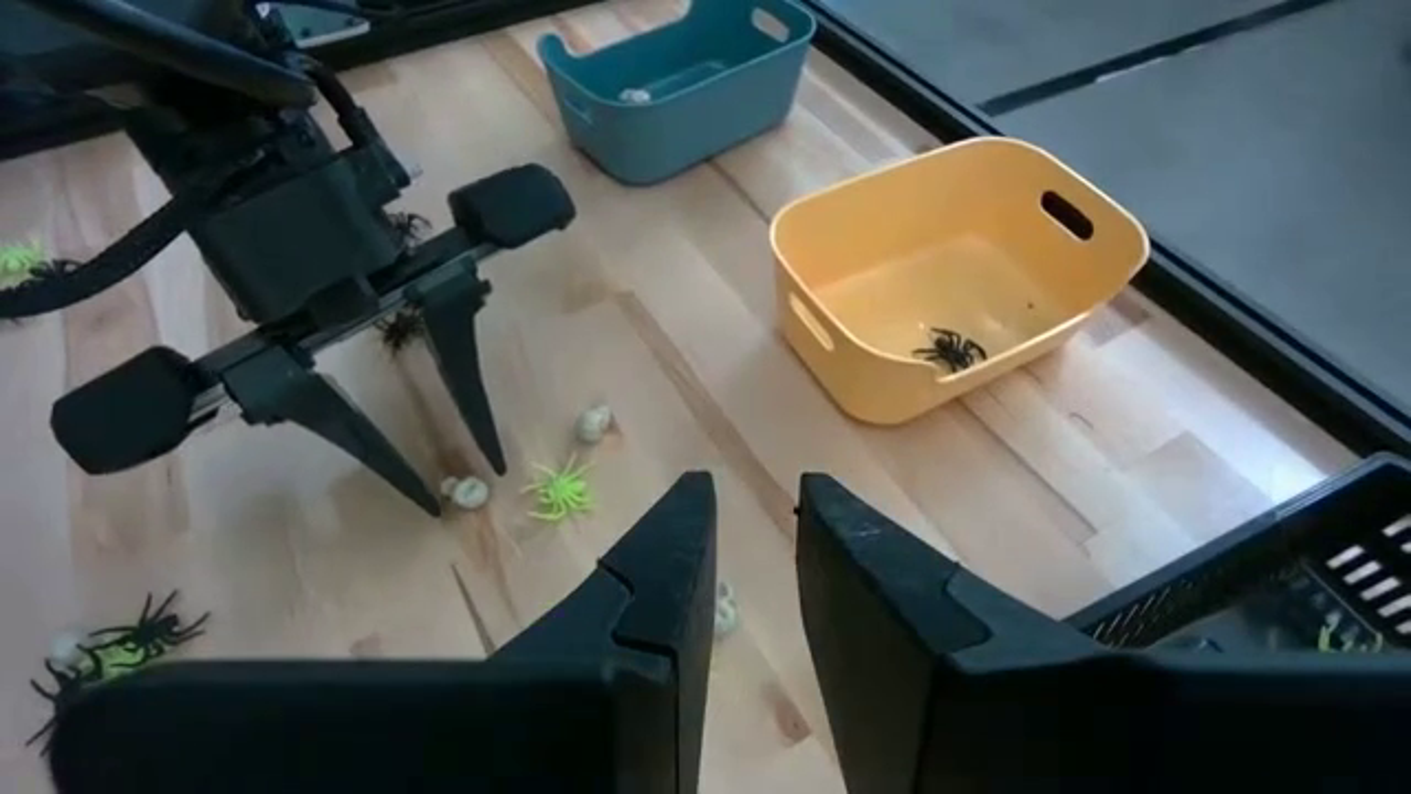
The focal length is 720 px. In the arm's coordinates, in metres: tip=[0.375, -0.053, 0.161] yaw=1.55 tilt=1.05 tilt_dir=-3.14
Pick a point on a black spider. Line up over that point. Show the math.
Black spider: pixel (951, 349)
Going straight down, the gripper lands at: (753, 761)
Error right in the image ≈ 0.101 m
Error up in the image ≈ 0.175 m
Image right, in the arm's axes = (cos(yaw), sin(yaw)) = (cos(1.55), sin(1.55)) = (0.021, 1.000)
Image up, in the arm's axes = (-sin(yaw), cos(yaw)) = (-1.000, 0.021)
Move = error right × image right + error up × image up = 0.101 × (0.021, 1.000) + 0.175 × (-1.000, 0.021) = (-0.173, 0.105) m
New position = tip + move = (0.375, -0.053) + (-0.173, 0.105) = (0.202, 0.052) m
Distance to move = √((-0.173)² + 0.105²) = 0.202 m
Lined up to begin with (within 0.02 m)? 0.202 ≥ 0.02, so no
